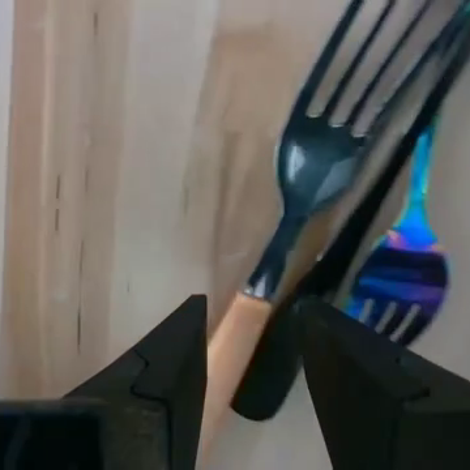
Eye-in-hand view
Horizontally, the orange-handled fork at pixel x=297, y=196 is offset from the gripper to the right.
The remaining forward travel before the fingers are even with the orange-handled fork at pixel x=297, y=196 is 1.3 cm.
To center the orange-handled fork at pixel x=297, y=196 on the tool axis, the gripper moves 1.1 cm right and 2.8 cm up.
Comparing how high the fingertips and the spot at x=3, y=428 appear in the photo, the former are higher.
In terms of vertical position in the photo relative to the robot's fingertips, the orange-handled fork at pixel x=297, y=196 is further up.
